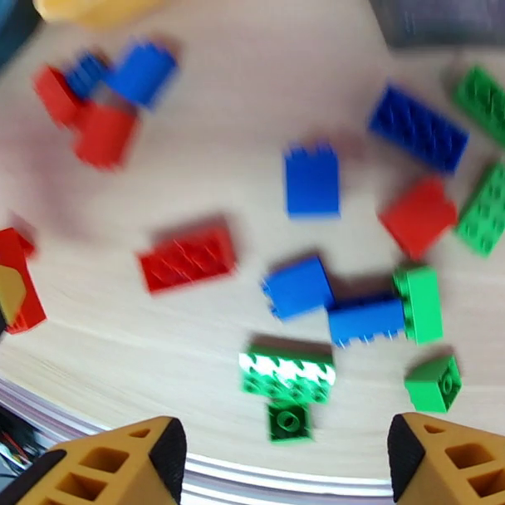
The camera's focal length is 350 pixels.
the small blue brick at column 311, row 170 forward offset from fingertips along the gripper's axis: 0.141 meters.
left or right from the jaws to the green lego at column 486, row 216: Right.
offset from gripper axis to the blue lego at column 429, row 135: Right: 0.091 meters; up: 0.066 meters.
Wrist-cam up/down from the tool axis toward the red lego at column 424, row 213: Up.
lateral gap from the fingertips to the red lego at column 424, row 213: Right: 0.083 meters.
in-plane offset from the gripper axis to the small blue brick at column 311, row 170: Right: 0.015 meters; up: 0.041 meters.
